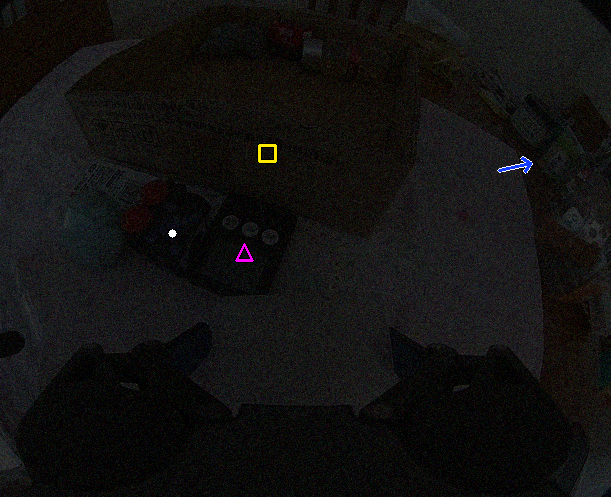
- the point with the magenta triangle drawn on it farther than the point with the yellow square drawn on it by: 26 millimetres
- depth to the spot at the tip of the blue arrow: 300 millimetres
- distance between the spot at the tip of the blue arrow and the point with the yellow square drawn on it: 410 millimetres
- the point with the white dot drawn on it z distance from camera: 149 millimetres
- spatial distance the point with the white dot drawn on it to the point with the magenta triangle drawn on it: 46 millimetres
